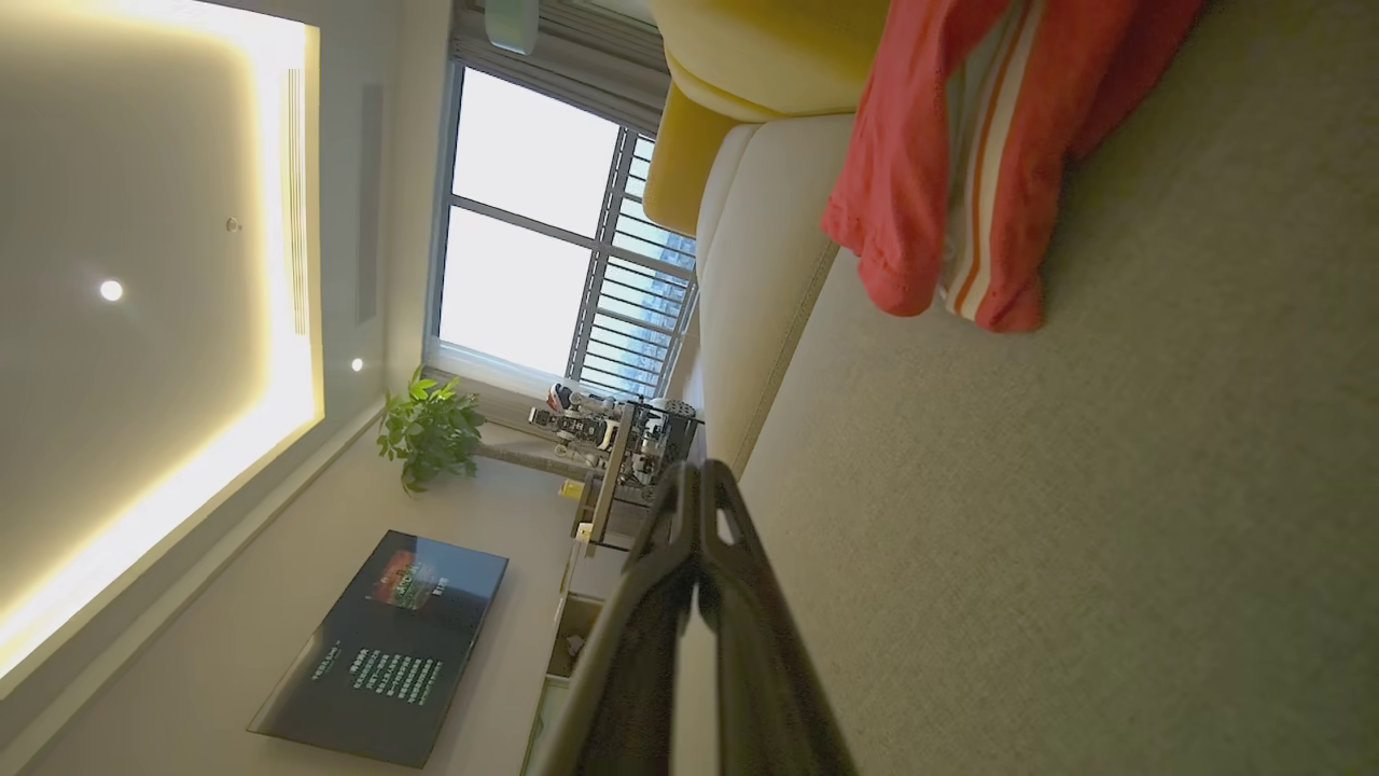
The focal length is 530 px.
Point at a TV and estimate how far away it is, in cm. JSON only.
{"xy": [361, 696], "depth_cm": 234.5}
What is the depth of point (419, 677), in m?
2.48
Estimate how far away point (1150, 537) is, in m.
0.14
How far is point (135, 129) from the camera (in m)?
1.82
